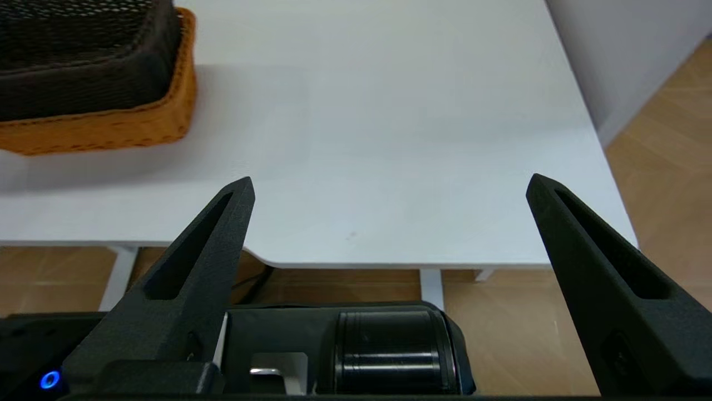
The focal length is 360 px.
Checking point (488,170) against point (450,292), the farther from the camera turns out to be point (450,292).
The distance from the camera to point (237,89) minus the distance to point (341,251) comes out to 0.15m.
The distance from the camera to point (135,109) comes out to 0.46m.
Point (608,206) sits 0.44m from the camera.
In the real scene, point (505,43) and point (237,89) are separated by 0.45m, point to point.
